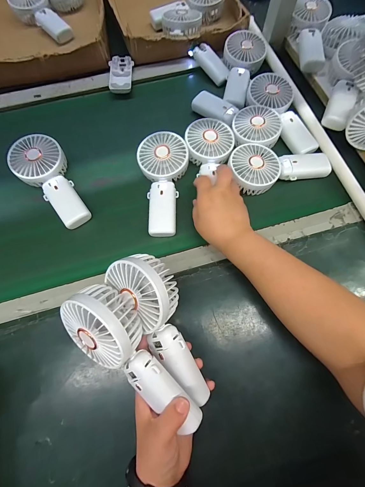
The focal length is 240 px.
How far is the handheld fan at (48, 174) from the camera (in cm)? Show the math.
Edges: (16, 140), (91, 217)
True size ≈ 18.5 cm
Size in the image = √((91 - 16)² + (217 - 140)²) = 107 px
Distance = focal length · true size / size in the image = 240 · 18.5 / 107 = 41.5 cm
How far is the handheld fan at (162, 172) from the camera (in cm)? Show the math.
Edges: (162, 131), (162, 237)
True size ≈ 18.0 cm
Size in the image = 237 - 131 = 106 px
Distance = focal length · true size / size in the image = 240 · 18.0 / 106 = 40.8 cm
